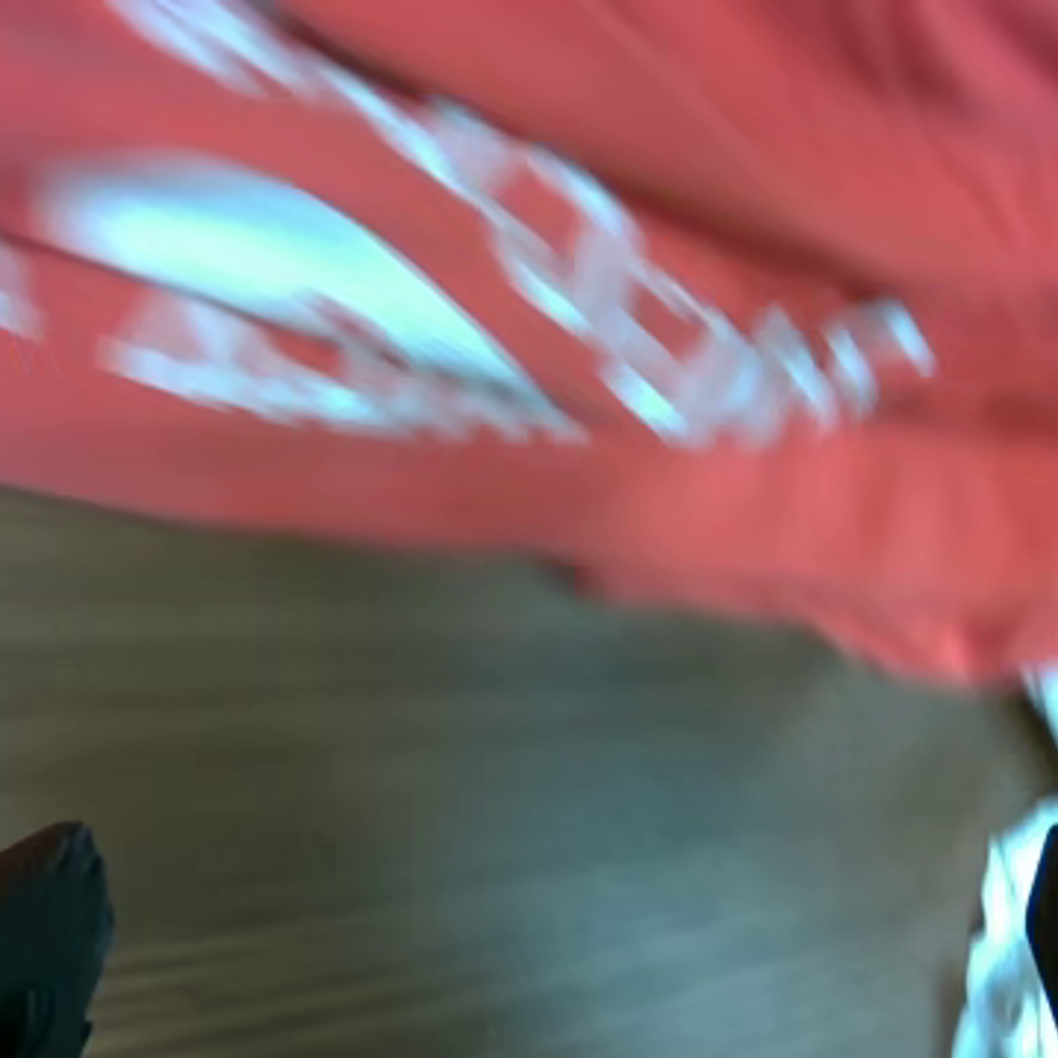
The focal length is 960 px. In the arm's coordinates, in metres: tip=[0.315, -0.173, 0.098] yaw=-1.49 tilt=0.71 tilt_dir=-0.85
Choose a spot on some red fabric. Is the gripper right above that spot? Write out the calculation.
Red fabric: pixel (959, 157)
Spot straight below the gripper: (244, 675)
Error right in the picture: about 0.227 m
Error up in the picture: about 0.144 m
Picture right, in the arm's axes = (cos(yaw), sin(yaw)) = (cos(-1.49), sin(-1.49)) = (0.081, -0.997)
Picture up, in the arm's axes = (-sin(yaw), cos(yaw)) = (0.997, 0.081)
Move = error right * picture right + error up * picture up = 0.227 * (0.081, -0.997) + 0.144 * (0.997, 0.081) = (0.162, -0.215) m
New position = tip + move = (0.315, -0.173) + (0.162, -0.215) = (0.477, -0.388) m
Distance to move = sqrt(0.162^2 + (-0.215)^2) = 0.269 m
Lined up (within 0.02 m)? 0.269 >= 0.02, so no
